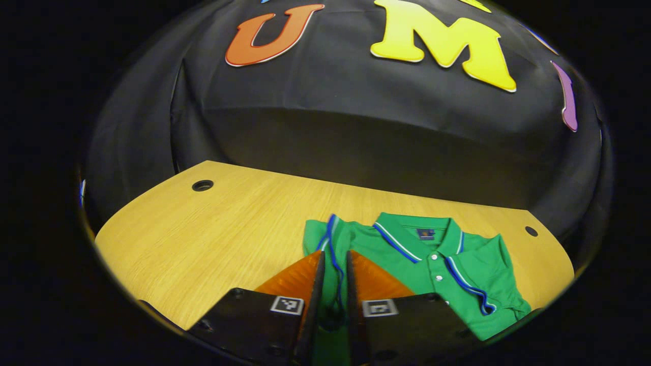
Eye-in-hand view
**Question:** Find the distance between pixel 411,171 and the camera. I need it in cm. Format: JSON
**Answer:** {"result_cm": 29.6}

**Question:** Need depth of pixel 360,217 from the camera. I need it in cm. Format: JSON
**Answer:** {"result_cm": 27.3}

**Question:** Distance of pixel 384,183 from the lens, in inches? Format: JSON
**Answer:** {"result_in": 13.0}

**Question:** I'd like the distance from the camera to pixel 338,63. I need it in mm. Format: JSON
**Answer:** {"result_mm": 200}

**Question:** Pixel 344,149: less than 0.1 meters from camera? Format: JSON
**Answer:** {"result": false}

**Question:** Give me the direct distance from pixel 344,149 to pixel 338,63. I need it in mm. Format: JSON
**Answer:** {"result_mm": 184}

